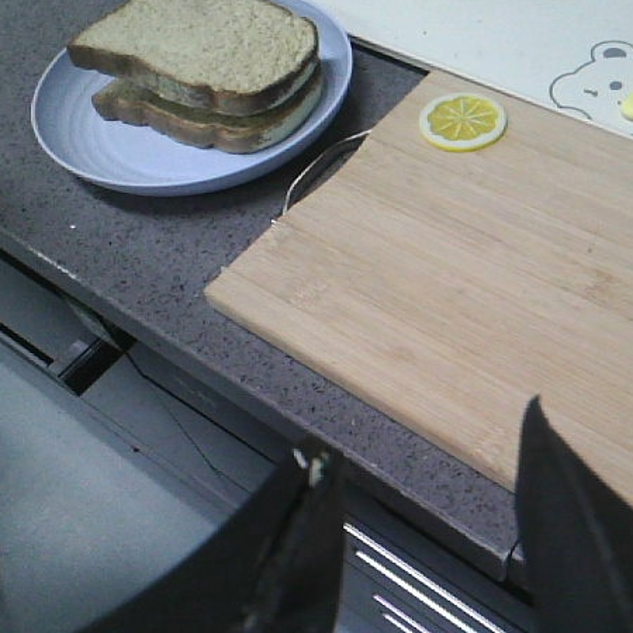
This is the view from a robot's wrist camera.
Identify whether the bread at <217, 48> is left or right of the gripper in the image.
Looks like left.
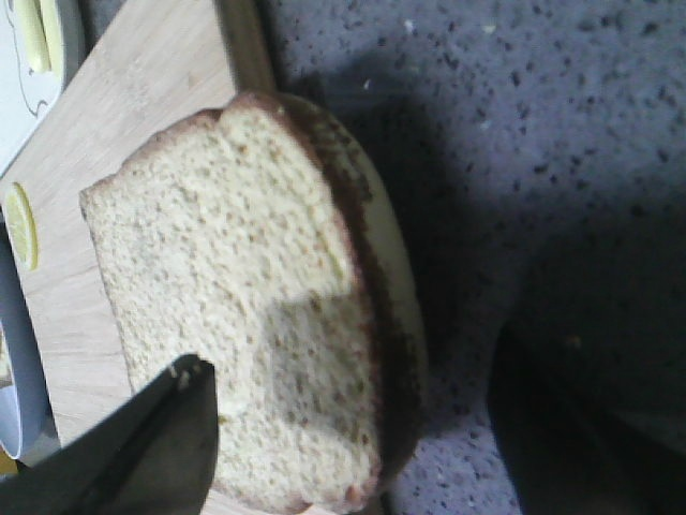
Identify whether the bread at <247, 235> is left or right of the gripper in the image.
Looks like left.
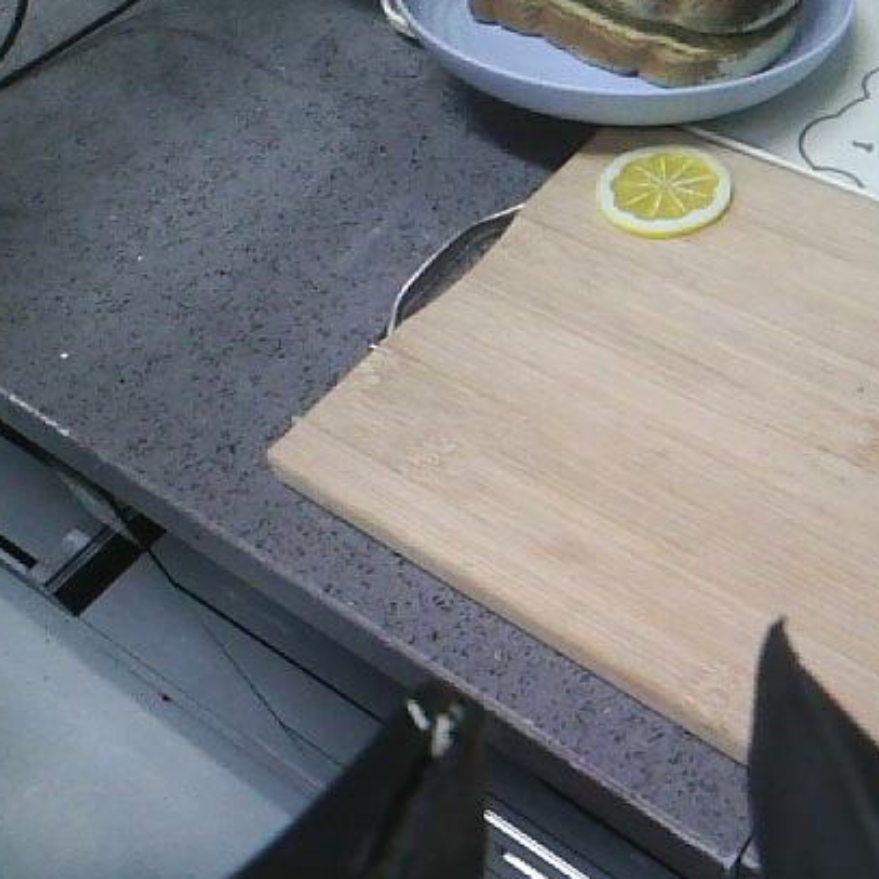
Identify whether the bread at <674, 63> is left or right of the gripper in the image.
Looks like right.
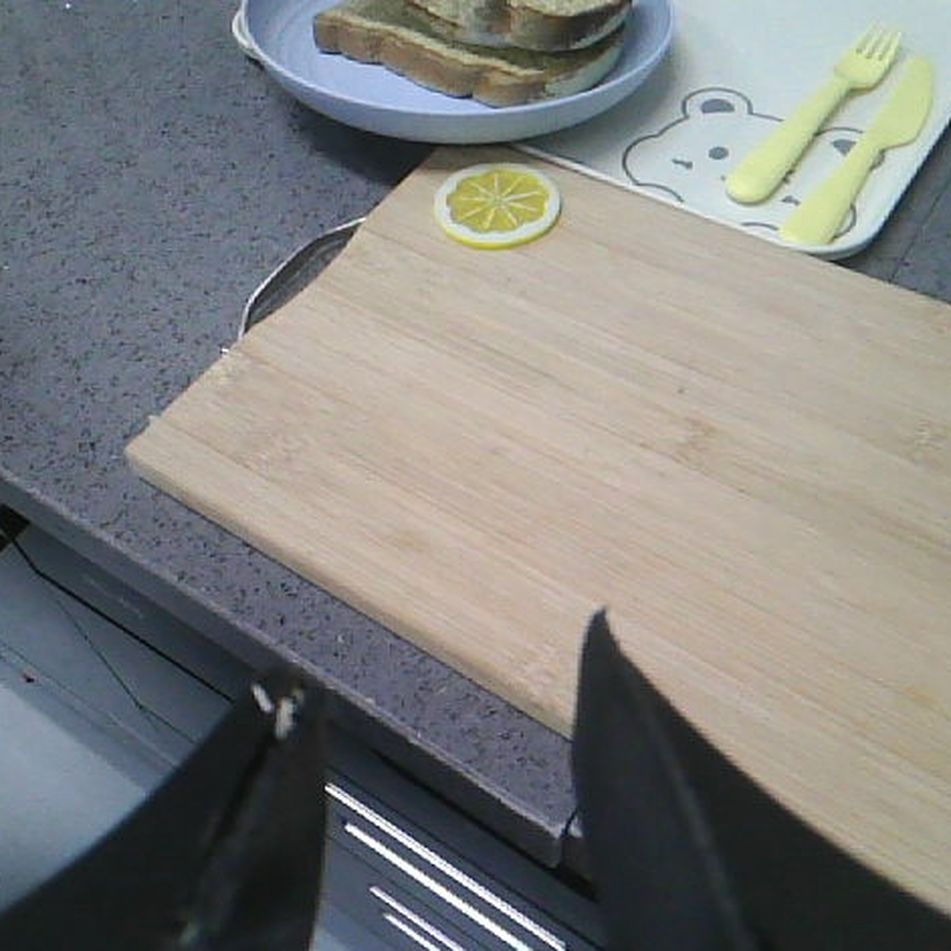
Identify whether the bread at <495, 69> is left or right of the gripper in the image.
Looks like right.
